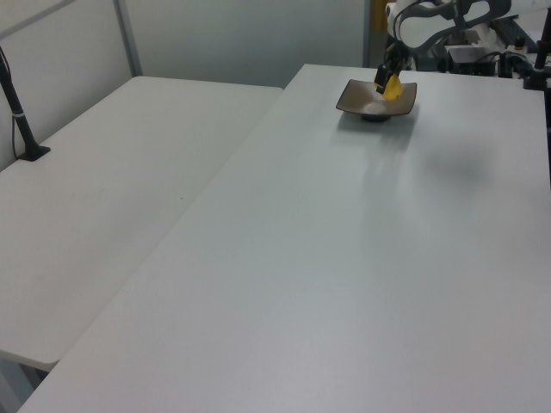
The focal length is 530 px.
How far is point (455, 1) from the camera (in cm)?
105.7
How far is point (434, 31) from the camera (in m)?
1.109
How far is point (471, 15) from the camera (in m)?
1.040
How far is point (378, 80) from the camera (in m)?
1.390
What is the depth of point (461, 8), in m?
1.047
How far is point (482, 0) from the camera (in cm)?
101.2
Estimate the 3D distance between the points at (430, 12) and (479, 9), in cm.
11.1
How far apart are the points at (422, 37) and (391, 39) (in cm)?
19.5
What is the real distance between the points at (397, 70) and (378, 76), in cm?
11.1
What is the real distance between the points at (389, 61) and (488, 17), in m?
0.358
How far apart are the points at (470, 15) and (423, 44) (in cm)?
12.3
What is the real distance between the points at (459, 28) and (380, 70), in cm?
30.6
